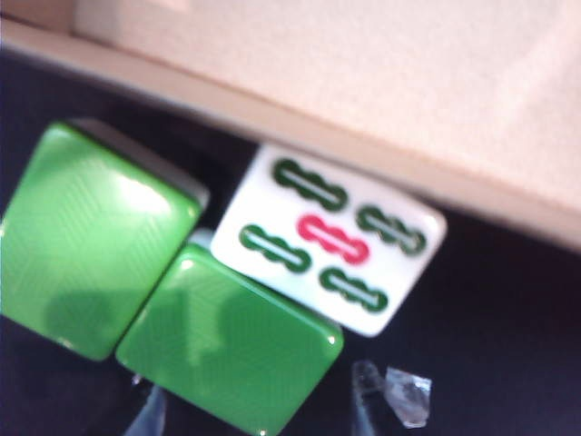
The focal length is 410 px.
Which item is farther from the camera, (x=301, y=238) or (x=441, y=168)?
(x=441, y=168)

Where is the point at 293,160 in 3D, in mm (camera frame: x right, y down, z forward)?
(-1, -12, 84)

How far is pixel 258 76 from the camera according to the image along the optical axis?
0.100 metres

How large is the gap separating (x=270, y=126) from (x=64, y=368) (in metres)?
0.091

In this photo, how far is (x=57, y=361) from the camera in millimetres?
119

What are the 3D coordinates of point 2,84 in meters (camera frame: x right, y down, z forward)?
(-0.071, -0.032, 0.098)

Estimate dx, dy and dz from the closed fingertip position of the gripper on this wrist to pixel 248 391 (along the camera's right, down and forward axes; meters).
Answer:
(-0.002, 0.002, 0.002)

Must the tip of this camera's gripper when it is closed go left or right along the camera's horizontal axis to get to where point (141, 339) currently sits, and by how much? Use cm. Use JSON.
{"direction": "left", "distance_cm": 2.6}

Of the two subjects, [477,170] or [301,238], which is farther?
[477,170]

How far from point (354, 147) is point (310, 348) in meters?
0.050

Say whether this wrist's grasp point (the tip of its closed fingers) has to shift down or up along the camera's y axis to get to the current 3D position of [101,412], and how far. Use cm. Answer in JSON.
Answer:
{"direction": "down", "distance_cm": 2.0}

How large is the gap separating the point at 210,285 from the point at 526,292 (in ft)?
0.301

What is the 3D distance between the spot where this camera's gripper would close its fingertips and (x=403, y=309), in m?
0.049

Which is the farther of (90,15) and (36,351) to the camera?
(36,351)

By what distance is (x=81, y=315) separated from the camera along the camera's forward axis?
0.091 meters

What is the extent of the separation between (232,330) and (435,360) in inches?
2.65

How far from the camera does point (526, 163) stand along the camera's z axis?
10.9 cm

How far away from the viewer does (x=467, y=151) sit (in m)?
0.108

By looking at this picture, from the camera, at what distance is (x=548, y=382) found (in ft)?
0.427

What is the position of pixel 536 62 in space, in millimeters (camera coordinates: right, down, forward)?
(59, -39, 102)

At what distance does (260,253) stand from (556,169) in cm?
8.2

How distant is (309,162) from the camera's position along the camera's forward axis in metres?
0.084

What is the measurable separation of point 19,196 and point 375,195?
0.238 ft

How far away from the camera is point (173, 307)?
0.090 meters

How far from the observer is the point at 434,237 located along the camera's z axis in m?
0.089
